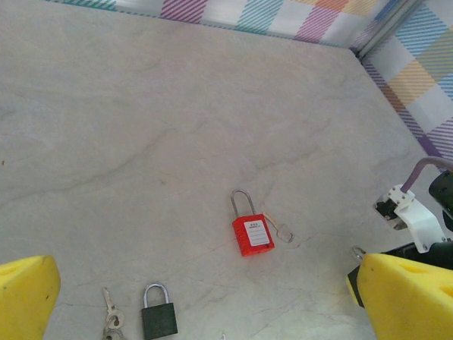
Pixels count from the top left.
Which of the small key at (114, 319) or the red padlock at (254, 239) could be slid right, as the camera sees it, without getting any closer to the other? The red padlock.
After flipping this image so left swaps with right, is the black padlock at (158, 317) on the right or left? Right.
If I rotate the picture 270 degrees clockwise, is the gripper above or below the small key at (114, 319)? Above.
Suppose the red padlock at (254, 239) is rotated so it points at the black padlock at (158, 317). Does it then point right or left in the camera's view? Left.
